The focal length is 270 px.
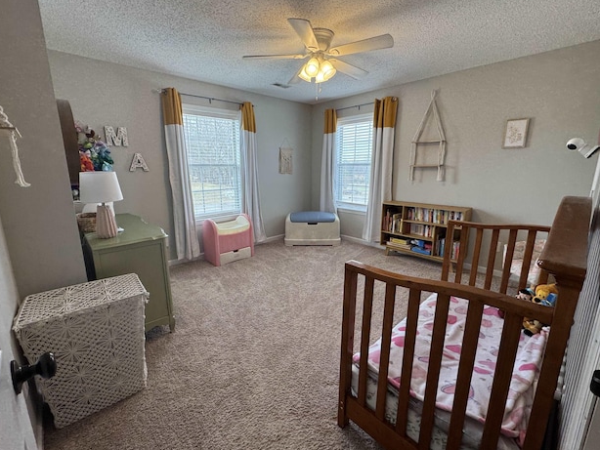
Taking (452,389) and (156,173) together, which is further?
(156,173)

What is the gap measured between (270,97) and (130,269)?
327 centimetres

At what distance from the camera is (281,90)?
377cm

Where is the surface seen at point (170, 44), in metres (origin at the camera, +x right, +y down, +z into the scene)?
(-1.14, -1.59, 2.35)

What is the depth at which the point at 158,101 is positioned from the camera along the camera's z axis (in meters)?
3.08

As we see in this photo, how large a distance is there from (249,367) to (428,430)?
1.09 metres

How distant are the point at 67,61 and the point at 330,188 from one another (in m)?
3.54

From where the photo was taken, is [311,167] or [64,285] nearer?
[64,285]

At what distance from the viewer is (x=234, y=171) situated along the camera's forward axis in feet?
12.9

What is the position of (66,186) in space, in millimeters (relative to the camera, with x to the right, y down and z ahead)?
(-1225, -201, 1407)

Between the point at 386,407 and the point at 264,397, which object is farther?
the point at 264,397

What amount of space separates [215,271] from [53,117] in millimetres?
2214

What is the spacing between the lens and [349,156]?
173 inches

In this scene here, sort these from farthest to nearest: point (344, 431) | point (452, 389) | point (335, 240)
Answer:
point (335, 240) → point (344, 431) → point (452, 389)

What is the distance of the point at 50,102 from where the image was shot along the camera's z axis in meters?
1.31

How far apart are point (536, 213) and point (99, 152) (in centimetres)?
439

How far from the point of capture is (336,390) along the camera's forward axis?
61.8 inches

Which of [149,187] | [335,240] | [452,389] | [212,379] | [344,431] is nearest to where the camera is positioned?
[452,389]

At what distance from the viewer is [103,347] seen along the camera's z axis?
138 centimetres

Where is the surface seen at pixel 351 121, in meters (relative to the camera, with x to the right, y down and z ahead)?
(0.80, -1.63, 4.23)

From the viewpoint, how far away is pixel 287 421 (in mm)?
1388

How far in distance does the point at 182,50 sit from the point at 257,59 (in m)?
0.72

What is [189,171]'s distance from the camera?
336 centimetres
